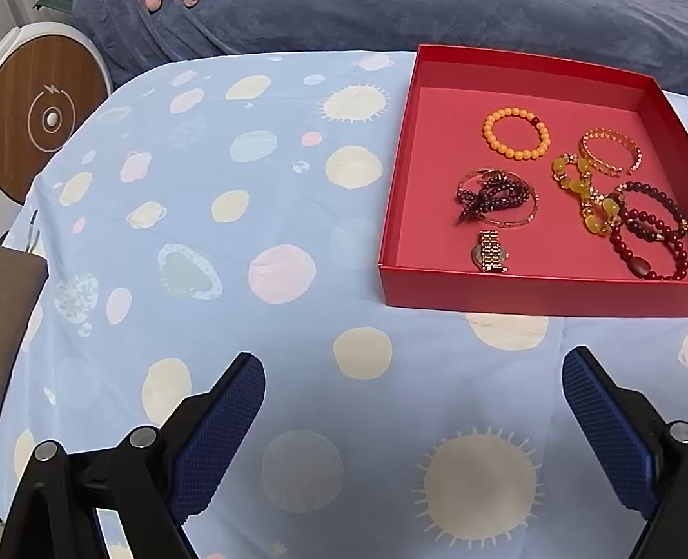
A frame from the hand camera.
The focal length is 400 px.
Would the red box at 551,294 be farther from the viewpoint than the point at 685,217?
No
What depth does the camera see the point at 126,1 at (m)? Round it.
Around 0.75 m
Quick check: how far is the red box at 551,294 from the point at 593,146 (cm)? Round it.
Around 18 cm
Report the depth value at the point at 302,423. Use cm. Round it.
Around 22 cm
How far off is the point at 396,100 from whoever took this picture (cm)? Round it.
Around 35 cm
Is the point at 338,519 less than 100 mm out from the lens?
No
